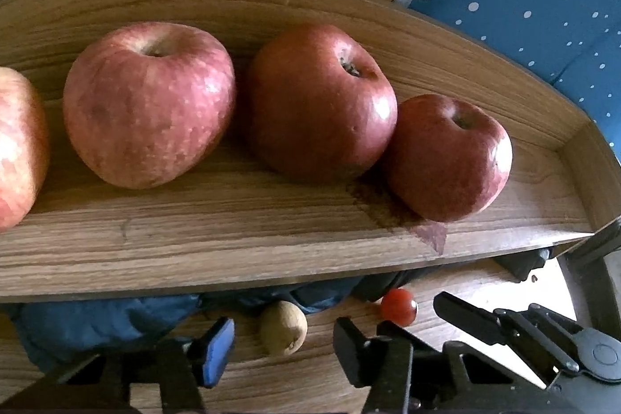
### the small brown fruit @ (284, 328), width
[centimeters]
Approx. 2.8 centimeters

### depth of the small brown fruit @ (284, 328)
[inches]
Approx. 6.5 inches

